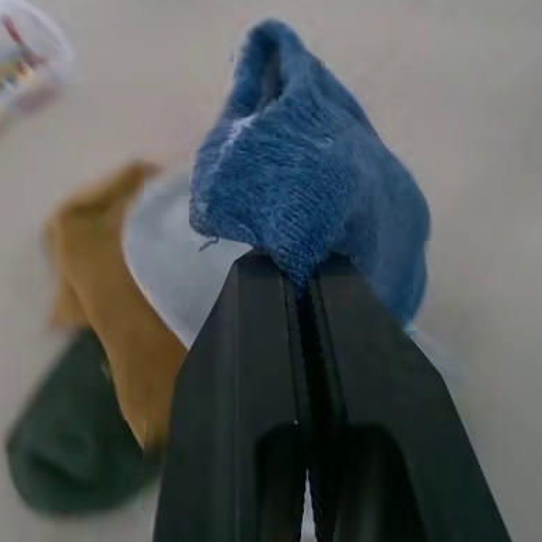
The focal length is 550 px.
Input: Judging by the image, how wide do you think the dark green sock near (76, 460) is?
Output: approx. 51 millimeters
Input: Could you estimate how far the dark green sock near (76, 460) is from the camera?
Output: approx. 231 millimeters
